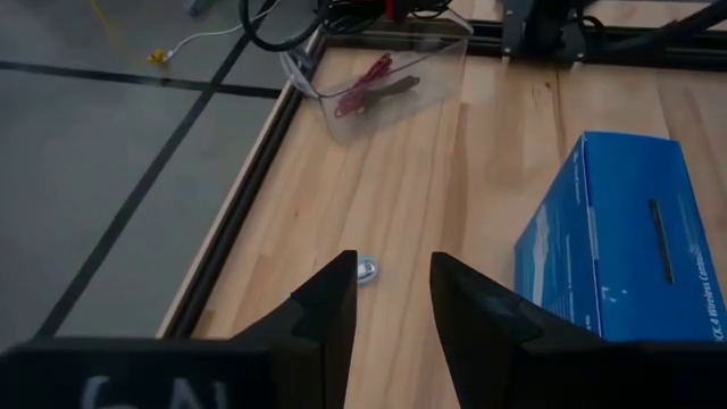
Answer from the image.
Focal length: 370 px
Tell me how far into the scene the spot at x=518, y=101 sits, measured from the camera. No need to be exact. Approx. 22 inches.
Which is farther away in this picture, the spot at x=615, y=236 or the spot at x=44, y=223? The spot at x=44, y=223.
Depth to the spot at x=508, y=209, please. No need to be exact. Approx. 18 inches.
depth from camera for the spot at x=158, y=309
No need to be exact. Approx. 53 inches.
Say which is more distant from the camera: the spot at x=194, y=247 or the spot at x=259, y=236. The spot at x=194, y=247.
